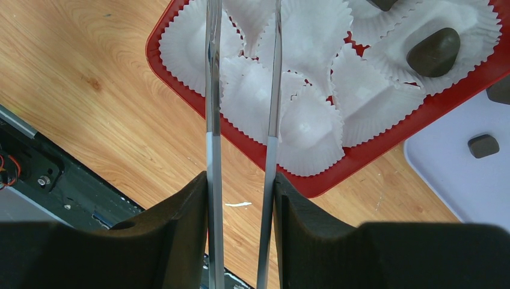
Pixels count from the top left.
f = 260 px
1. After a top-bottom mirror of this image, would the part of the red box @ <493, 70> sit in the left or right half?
right
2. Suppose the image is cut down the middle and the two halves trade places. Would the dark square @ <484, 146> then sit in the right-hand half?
no
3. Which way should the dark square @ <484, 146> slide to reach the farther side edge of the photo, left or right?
left
